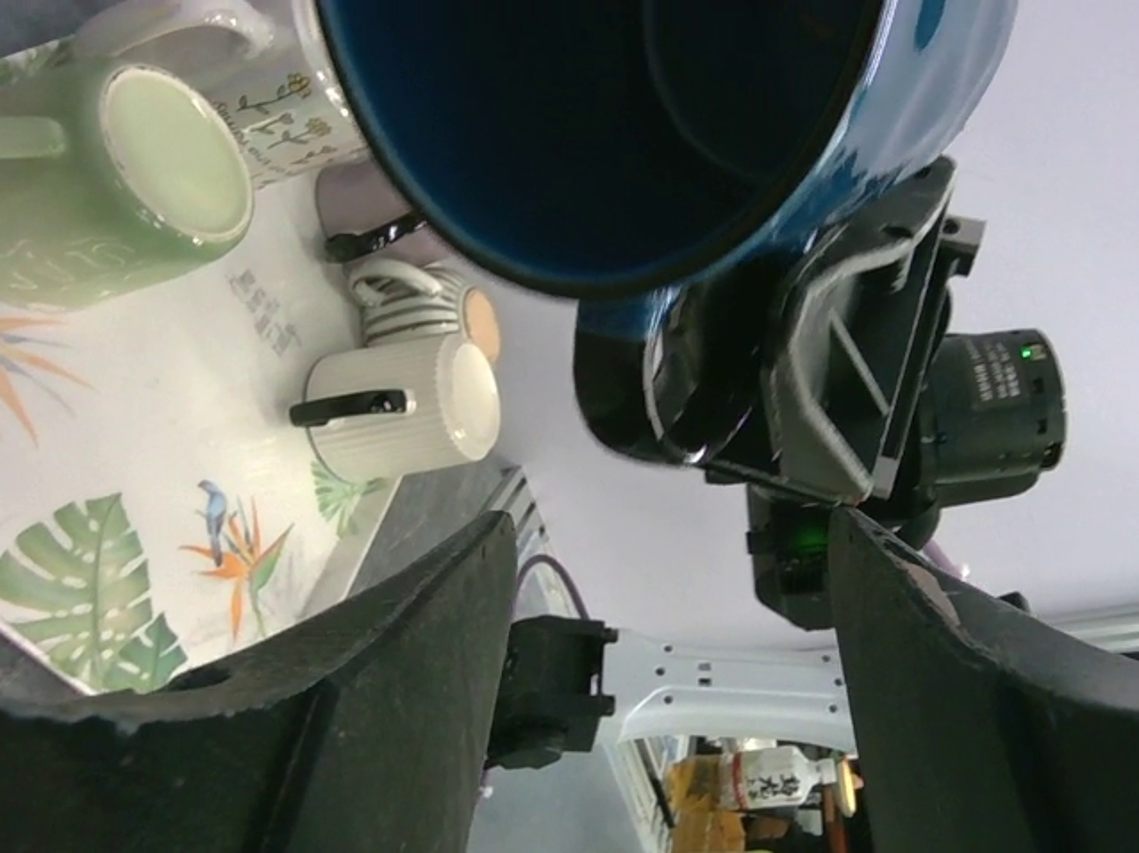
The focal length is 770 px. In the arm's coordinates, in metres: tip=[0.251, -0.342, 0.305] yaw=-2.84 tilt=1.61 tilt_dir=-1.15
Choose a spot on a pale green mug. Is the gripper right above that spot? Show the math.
Pale green mug: at (79, 179)
Where the gripper would land: left of the image
Gap right in the image ≈ -0.057 m (measured parallel to the ground, though from here the point appears right of the landing spot)
Gap up in the image ≈ 0.171 m
Image right, in the arm's axes = (cos(yaw), sin(yaw)) = (cos(-2.84), sin(-2.84)) = (-0.955, -0.297)
Image up, in the arm's axes = (-sin(yaw), cos(yaw)) = (0.297, -0.955)
Move = gap right × image right + gap up × image up = -0.057 × (-0.955, -0.297) + 0.171 × (0.297, -0.955) = (0.105, -0.146) m
Target = tip + move = (0.251, -0.342) + (0.105, -0.146) = (0.356, -0.488) m
Length of the move = √(0.105² + (-0.146)²) = 0.180 m
Lined up (within 0.02 m)? 0.180 ≥ 0.02, so no
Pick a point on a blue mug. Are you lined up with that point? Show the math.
Blue mug: at (625, 143)
Where the gripper would land: left of the image
Gap right in the image ≈ -0.054 m (measured parallel to the ground, though from here the point appears right of the landing spot)
Gap up in the image ≈ 0.048 m
Image right, in the arm's axes = (cos(yaw), sin(yaw)) = (cos(-2.84), sin(-2.84)) = (-0.955, -0.297)
Image up, in the arm's axes = (-sin(yaw), cos(yaw)) = (0.297, -0.955)
Move = gap right × image right + gap up × image up = -0.054 × (-0.955, -0.297) + 0.048 × (0.297, -0.955) = (0.066, -0.030) m
Target = tip + move = (0.251, -0.342) + (0.066, -0.030) = (0.317, -0.372) m
Length of the move = √(0.066² + (-0.030)²) = 0.072 m
Lined up (within 0.02 m)? 0.072 ≥ 0.02, so no
